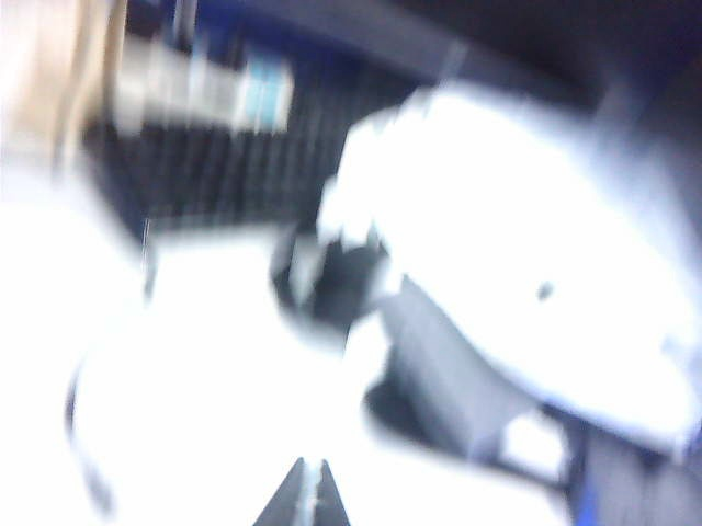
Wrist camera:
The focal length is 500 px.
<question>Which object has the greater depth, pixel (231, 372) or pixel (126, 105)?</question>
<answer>pixel (126, 105)</answer>
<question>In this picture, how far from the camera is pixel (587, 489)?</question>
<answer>352 millimeters</answer>
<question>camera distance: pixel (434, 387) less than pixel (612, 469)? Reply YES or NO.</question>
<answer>YES</answer>
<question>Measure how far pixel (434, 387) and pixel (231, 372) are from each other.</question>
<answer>126 millimeters</answer>
